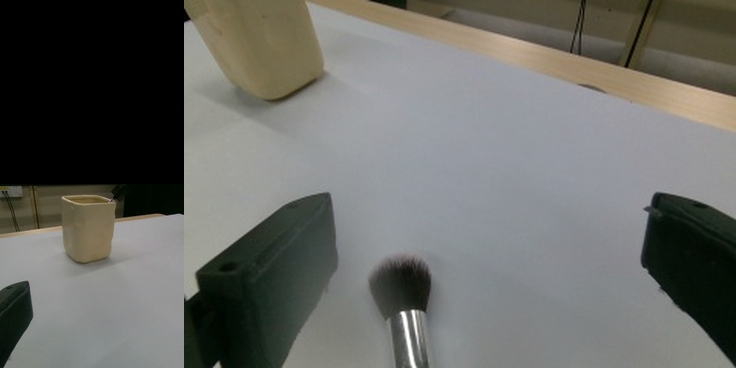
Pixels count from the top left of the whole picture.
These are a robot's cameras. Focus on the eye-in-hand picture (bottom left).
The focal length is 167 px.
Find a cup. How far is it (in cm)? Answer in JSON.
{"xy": [87, 227], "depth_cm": 27.6}
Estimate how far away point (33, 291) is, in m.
0.251
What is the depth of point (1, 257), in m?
0.331
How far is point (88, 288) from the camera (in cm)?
26.1
